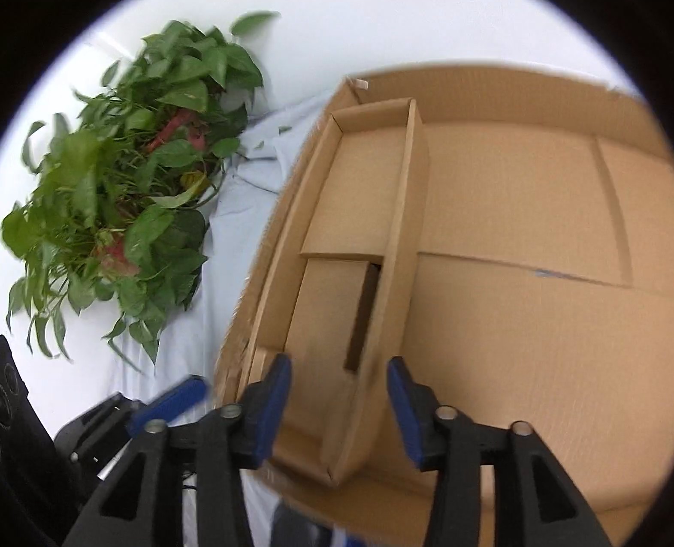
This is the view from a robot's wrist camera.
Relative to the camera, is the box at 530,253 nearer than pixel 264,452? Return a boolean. false
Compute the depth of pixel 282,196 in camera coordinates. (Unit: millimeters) about 179 mm
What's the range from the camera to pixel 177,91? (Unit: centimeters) about 24.1 cm
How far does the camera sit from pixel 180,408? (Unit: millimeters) about 98 mm
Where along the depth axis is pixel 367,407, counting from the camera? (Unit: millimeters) about 121 mm
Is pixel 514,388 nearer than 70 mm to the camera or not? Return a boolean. false
